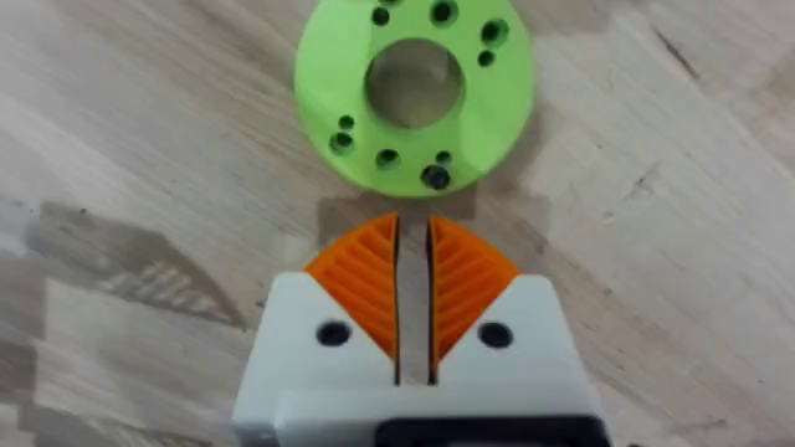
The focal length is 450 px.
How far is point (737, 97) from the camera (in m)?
0.189
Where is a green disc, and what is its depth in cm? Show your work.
Location: (424, 162)
Opposite edges: (296, 98), (532, 98)
Span in pixels = 532 − 296 = 236 px
Physical span ≈ 8.9 cm
Distance from the camera = focal length × physical span ÷ span in pixels = 450 × 8.9 ÷ 236 = 17.0 cm
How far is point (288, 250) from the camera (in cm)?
22.0
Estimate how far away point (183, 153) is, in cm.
19.8
